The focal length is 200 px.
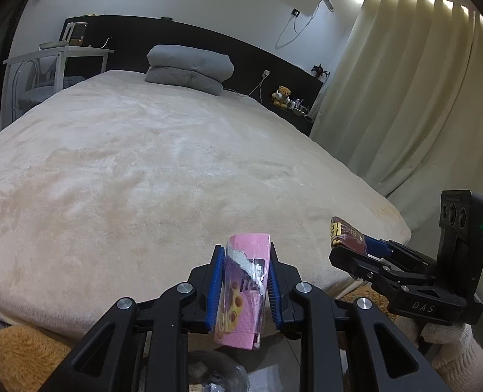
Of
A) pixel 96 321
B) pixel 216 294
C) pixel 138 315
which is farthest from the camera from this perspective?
pixel 96 321

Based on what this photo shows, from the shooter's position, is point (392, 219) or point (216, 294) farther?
point (392, 219)

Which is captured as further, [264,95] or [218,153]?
[264,95]

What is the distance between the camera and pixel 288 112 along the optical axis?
203.3cm

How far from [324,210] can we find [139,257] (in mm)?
379

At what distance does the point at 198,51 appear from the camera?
1.24 metres

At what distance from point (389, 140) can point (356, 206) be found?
1.07m

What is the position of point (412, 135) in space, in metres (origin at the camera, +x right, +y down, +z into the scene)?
(1.152, -0.421, 0.945)

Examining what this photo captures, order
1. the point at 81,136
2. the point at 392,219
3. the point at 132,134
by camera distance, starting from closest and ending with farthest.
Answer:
the point at 81,136 → the point at 132,134 → the point at 392,219

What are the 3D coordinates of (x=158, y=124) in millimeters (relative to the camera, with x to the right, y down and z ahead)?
(-221, -191, 475)

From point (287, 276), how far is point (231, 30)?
7.281 feet

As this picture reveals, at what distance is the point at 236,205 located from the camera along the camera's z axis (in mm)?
317

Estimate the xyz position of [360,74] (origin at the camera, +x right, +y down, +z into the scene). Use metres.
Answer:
(1.172, -1.237, 1.471)

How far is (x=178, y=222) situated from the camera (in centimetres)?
25.1

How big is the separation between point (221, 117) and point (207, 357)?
2.651ft

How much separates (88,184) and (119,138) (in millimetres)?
177

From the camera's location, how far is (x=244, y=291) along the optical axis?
0.302 feet

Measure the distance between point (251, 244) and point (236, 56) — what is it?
2.12 meters

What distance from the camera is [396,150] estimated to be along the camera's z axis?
106.6 cm

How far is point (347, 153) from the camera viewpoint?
1676mm

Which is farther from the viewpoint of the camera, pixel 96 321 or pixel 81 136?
pixel 81 136

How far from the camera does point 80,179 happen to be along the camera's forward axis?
0.22m

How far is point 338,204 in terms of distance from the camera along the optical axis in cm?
47.9
